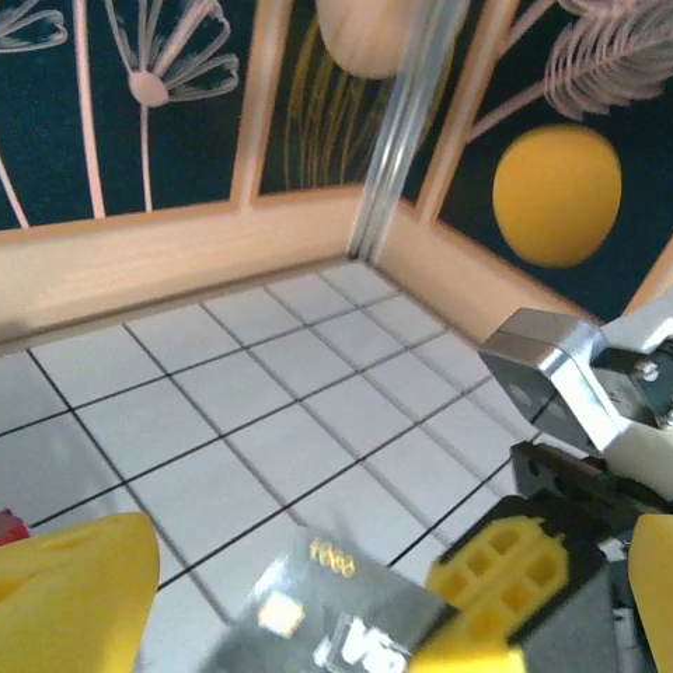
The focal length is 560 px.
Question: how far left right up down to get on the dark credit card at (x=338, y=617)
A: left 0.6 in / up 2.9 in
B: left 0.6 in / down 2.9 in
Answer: B

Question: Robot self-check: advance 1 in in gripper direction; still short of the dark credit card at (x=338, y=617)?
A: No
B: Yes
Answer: B

